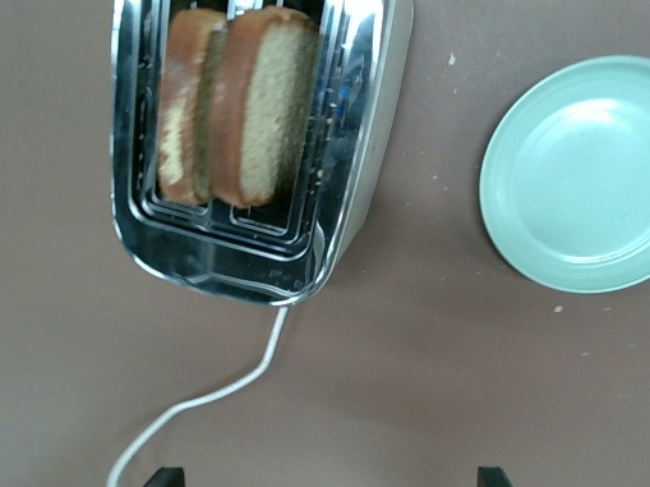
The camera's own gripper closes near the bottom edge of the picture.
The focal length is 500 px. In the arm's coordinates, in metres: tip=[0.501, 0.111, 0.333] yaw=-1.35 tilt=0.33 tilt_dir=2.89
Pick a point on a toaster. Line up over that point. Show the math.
Toaster: at (273, 253)
Spot straight below the gripper: (407, 222)
Gap right in the picture ≈ -0.072 m
Gap up in the picture ≈ 0.023 m (measured in the arm's xy plane; from this camera angle, the point appears below the landing spot)
Picture right, in the arm's axes = (cos(yaw), sin(yaw)) = (cos(-1.35), sin(-1.35)) = (0.219, -0.976)
Picture up, in the arm's axes = (-sin(yaw), cos(yaw)) = (0.976, 0.219)
Move = gap right * picture right + gap up * picture up = -0.072 * (0.219, -0.976) + 0.023 * (0.976, 0.219) = (0.007, 0.075) m
Target = tip + move = (0.501, 0.111) + (0.007, 0.075) = (0.508, 0.186) m
Distance to move = sqrt(0.007^2 + 0.075^2) = 0.075 m
Lined up already (within 0.02 m)? 0.075 >= 0.02, so no
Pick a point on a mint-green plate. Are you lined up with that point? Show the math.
Mint-green plate: at (605, 166)
Spot straight below the gripper: (407, 222)
Gap right in the picture ≈ 0.173 m
Gap up in the picture ≈ 0.053 m
Picture right, in the arm's axes = (cos(yaw), sin(yaw)) = (cos(-1.35), sin(-1.35)) = (0.219, -0.976)
Picture up, in the arm's axes = (-sin(yaw), cos(yaw)) = (0.976, 0.219)
Move = gap right * picture right + gap up * picture up = 0.173 * (0.219, -0.976) + 0.053 * (0.976, 0.219) = (0.090, -0.157) m
Target = tip + move = (0.501, 0.111) + (0.090, -0.157) = (0.591, -0.046) m
Distance to move = sqrt(0.090^2 + (-0.157)^2) = 0.181 m
Lined up (within 0.02 m)? 0.181 >= 0.02, so no
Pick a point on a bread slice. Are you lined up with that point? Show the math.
Bread slice: at (264, 74)
Spot straight below the gripper: (407, 222)
Gap right in the picture ≈ -0.060 m
Gap up in the picture ≈ 0.127 m
Picture right, in the arm's axes = (cos(yaw), sin(yaw)) = (cos(-1.35), sin(-1.35)) = (0.219, -0.976)
Picture up, in the arm's axes = (-sin(yaw), cos(yaw)) = (0.976, 0.219)
Move = gap right * picture right + gap up * picture up = -0.060 * (0.219, -0.976) + 0.127 * (0.976, 0.219) = (0.111, 0.086) m
Target = tip + move = (0.501, 0.111) + (0.111, 0.086) = (0.612, 0.197) m
Distance to move = sqrt(0.111^2 + 0.086^2) = 0.140 m
Lined up (within 0.02 m)? 0.140 >= 0.02, so no
